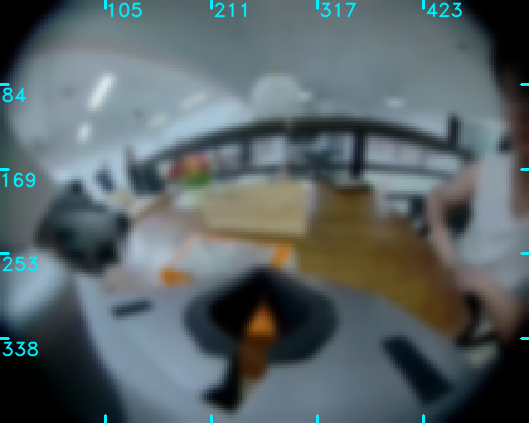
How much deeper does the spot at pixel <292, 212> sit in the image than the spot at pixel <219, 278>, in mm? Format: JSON {"estimate_mm": 135}
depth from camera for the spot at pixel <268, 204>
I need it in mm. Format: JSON {"estimate_mm": 219}
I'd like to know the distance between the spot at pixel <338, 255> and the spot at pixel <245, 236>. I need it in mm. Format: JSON {"estimate_mm": 184}
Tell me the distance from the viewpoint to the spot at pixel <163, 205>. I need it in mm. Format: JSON {"estimate_mm": 493}
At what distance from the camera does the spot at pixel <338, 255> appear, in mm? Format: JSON {"estimate_mm": 187}
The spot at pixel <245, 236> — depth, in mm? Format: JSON {"estimate_mm": 263}
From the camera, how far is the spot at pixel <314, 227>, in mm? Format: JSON {"estimate_mm": 259}
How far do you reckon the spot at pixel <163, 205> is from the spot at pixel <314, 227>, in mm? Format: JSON {"estimate_mm": 627}
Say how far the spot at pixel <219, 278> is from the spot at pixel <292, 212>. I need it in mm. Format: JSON {"estimate_mm": 164}
